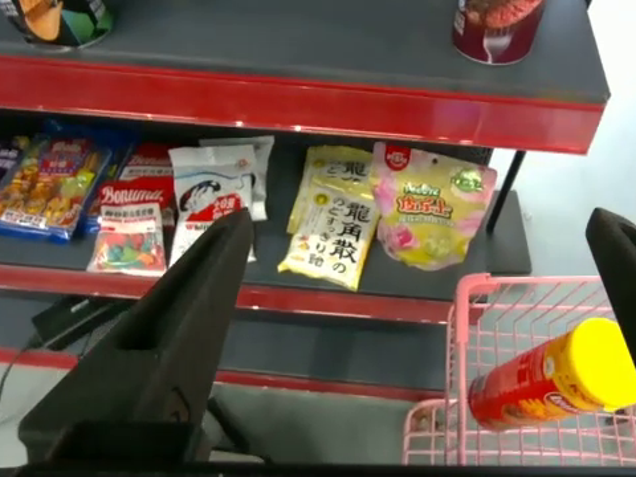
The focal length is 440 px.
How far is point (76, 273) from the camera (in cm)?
70.8
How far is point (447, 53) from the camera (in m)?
0.341
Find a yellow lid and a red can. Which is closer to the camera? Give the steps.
Yellow lid: pixel (599, 355), depth ≈ 33.8 cm
Red can: pixel (496, 24), depth ≈ 30.7 cm
Depths: 30.7 < 33.8
Closer: red can
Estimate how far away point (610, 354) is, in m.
0.340
